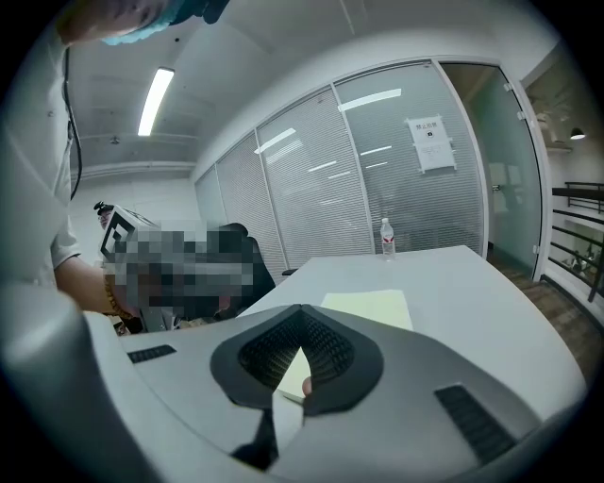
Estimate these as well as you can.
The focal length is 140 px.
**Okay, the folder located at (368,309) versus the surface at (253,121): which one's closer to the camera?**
The folder located at (368,309).

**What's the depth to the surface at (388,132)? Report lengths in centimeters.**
Approximately 95.8 centimeters.

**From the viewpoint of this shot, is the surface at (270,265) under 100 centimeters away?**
No.

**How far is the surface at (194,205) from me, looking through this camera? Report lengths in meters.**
Approximately 2.639 meters.

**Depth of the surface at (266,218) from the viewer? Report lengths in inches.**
Approximately 71.1 inches.

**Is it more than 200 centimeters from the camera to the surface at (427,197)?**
No.

